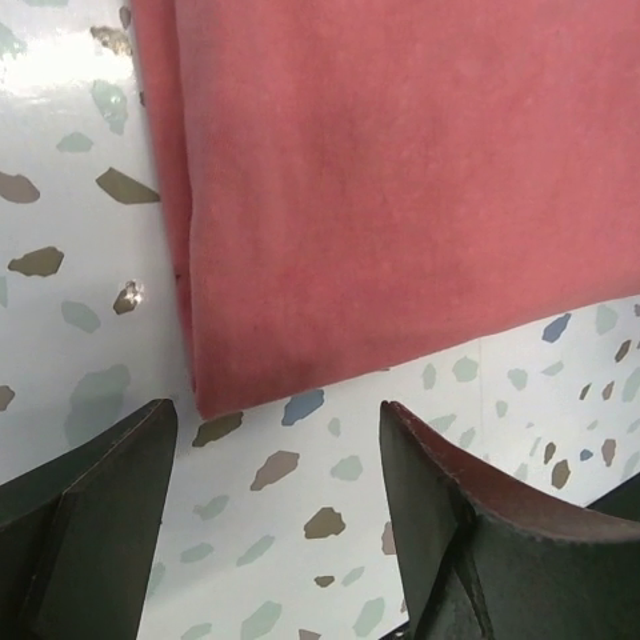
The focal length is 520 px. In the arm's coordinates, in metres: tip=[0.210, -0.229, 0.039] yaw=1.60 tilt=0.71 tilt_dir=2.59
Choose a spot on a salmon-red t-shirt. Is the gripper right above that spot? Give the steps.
Salmon-red t-shirt: pixel (430, 174)
Spot straight below the gripper: (251, 386)
Error right in the picture ≈ 0.065 m
Error up in the picture ≈ 0.066 m
Picture right, in the arm's axes = (cos(yaw), sin(yaw)) = (cos(1.60), sin(1.60)) = (-0.029, 1.000)
Picture up, in the arm's axes = (-sin(yaw), cos(yaw)) = (-1.000, -0.029)
Move = error right × picture right + error up × picture up = 0.065 × (-0.029, 1.000) + 0.066 × (-1.000, -0.029) = (-0.068, 0.063) m
Target = tip + move = (0.210, -0.229) + (-0.068, 0.063) = (0.142, -0.166) m
Distance to move = √((-0.068)² + 0.063²) = 0.093 m
Lined up (within 0.02 m)? 0.093 ≥ 0.02, so no
